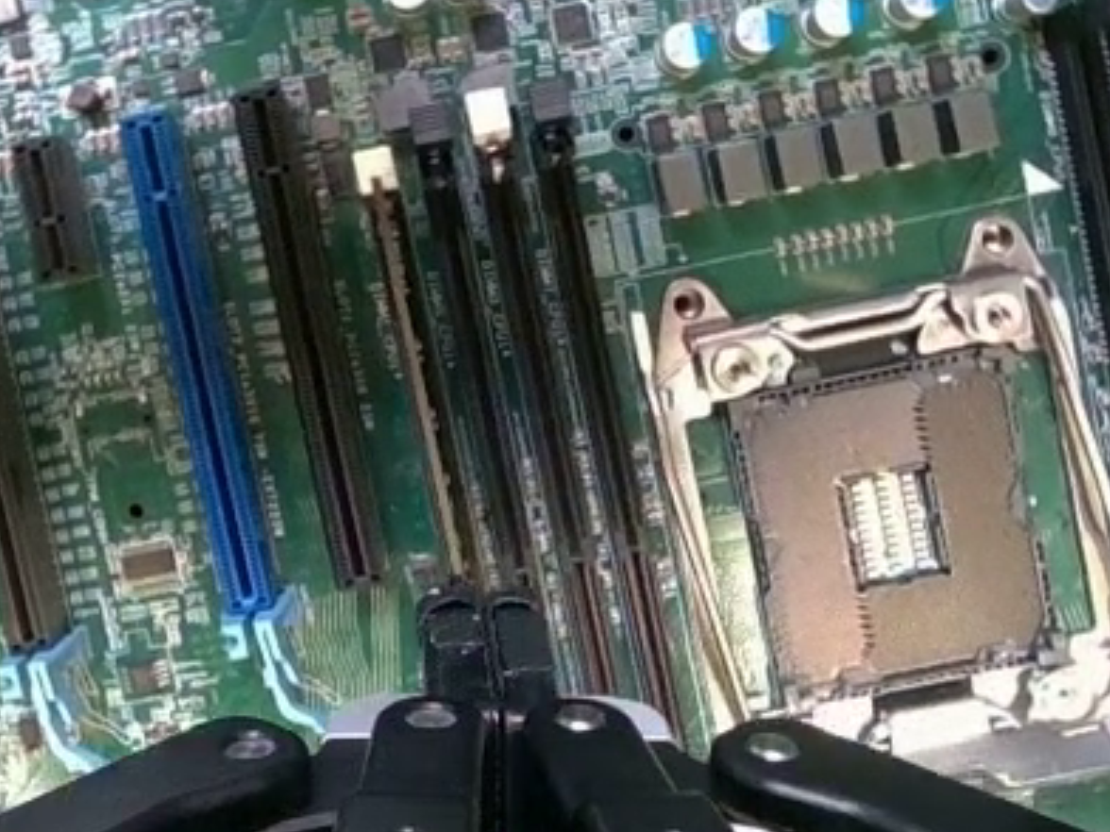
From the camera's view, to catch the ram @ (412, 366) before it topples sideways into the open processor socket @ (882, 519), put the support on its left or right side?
right

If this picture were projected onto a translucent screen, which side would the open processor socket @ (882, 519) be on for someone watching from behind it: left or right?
left

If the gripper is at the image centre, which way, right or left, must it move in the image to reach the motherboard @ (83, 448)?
left

